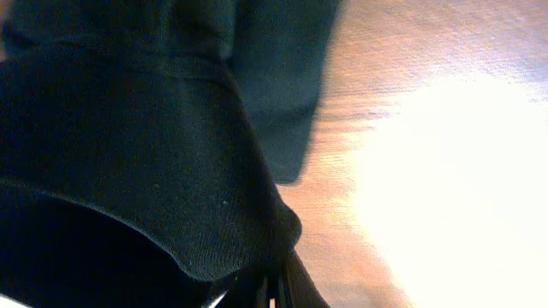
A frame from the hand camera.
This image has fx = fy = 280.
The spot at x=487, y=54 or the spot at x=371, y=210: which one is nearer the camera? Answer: Closer: the spot at x=487, y=54
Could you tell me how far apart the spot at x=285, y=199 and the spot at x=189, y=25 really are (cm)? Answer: Estimated: 16.9 centimetres.
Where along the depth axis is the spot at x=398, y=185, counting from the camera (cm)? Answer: 24.3 centimetres.
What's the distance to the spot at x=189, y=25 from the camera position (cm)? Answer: That's 19.3 centimetres.
